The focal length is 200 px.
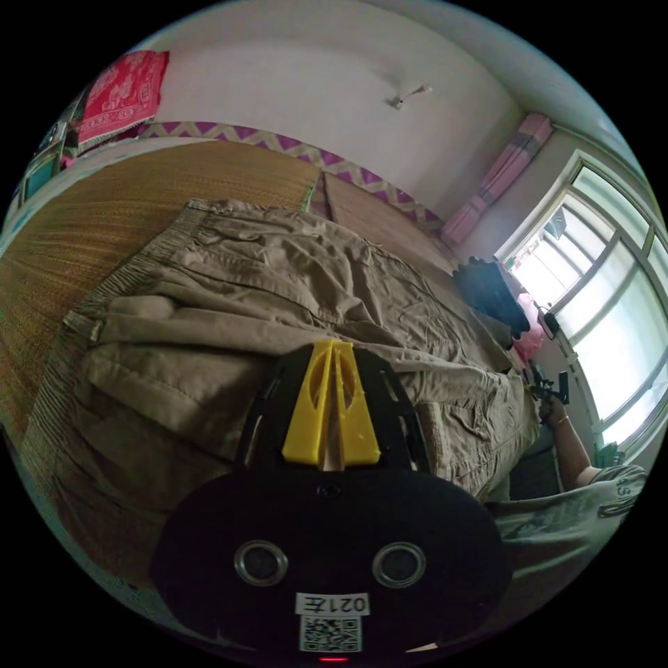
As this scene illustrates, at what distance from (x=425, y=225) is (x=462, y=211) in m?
0.43

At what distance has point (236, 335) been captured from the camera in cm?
13.5

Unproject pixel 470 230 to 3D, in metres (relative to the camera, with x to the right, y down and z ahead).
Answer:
(1.265, -1.036, 1.452)

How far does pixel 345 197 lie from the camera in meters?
0.83

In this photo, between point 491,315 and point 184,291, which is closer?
point 184,291

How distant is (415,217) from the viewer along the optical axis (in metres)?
1.67

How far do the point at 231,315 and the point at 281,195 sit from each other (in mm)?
513

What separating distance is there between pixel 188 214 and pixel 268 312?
22.1 cm

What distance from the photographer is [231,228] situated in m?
0.23

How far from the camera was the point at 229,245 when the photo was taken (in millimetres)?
222

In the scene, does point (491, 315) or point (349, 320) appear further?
point (491, 315)

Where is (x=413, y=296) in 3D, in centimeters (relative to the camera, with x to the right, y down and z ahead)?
(17.9, -9.9, 43.8)

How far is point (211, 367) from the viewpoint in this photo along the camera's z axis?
124 millimetres

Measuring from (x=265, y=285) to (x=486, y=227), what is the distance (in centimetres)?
204.5

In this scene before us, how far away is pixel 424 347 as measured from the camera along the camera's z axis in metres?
0.35

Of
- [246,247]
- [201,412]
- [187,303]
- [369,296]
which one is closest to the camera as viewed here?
[201,412]

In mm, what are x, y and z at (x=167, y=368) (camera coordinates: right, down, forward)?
(-119, 21, 104)

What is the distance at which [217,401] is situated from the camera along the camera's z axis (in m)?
0.12

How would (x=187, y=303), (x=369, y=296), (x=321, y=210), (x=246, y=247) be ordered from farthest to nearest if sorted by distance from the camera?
(x=321, y=210), (x=369, y=296), (x=246, y=247), (x=187, y=303)

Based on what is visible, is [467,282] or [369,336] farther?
[467,282]

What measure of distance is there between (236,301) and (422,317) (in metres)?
0.37

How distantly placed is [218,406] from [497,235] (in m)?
2.09

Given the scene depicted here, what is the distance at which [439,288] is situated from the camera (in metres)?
0.57
